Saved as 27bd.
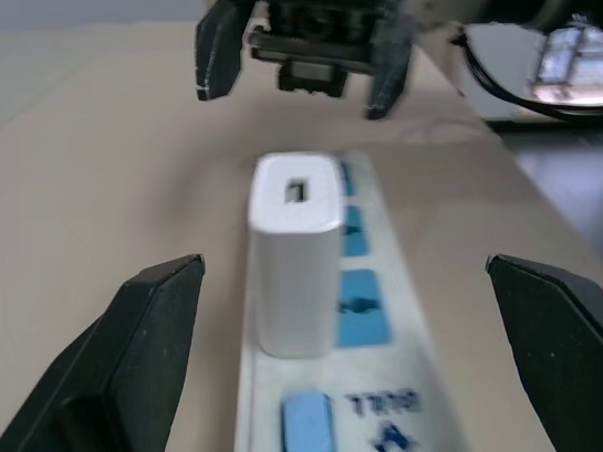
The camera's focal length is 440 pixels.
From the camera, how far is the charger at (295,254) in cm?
Maybe 11.4 cm.
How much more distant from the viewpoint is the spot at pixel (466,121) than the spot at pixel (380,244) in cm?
Estimated 15.2 cm.
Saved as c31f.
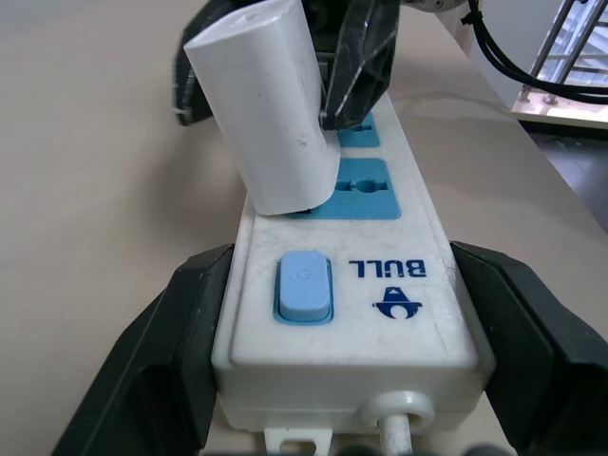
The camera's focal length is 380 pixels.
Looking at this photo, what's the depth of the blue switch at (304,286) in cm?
Its depth is about 8.3 cm.
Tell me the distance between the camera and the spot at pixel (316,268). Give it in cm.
That's 8.7 cm.
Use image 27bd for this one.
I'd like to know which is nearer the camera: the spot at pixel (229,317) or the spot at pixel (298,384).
Looks like the spot at pixel (298,384).
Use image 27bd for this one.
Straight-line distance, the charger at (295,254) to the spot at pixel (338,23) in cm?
Looks like 13.8 cm.
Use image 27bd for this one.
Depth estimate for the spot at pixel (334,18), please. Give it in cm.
Around 20.5 cm.
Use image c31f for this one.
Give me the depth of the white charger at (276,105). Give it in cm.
The white charger at (276,105) sits about 8.4 cm away.
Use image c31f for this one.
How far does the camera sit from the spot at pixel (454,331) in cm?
Around 7.7 cm.
